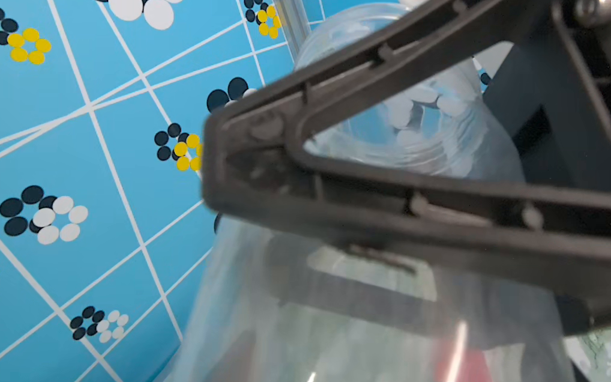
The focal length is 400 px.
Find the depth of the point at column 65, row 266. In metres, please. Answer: 0.580 m
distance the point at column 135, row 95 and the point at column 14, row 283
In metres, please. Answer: 0.237 m
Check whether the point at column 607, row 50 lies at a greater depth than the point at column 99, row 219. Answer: no
